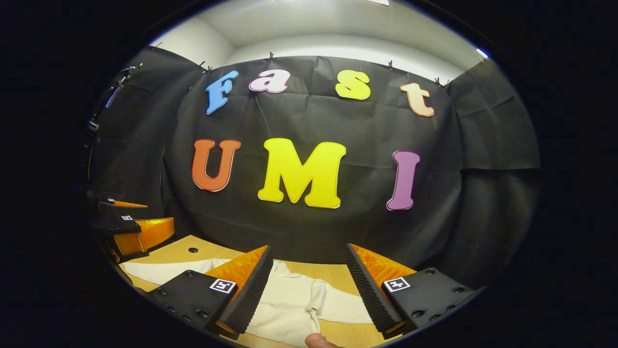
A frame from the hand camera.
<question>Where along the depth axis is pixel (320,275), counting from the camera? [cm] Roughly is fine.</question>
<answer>Around 55cm.</answer>
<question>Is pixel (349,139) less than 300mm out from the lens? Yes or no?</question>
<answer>No.</answer>
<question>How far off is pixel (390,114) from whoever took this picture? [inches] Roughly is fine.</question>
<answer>Around 27in.</answer>
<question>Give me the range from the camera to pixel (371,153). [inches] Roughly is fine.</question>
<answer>Around 26in.</answer>
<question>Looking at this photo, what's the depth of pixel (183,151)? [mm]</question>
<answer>Around 695mm.</answer>
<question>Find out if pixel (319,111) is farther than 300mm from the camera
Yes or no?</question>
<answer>Yes.</answer>
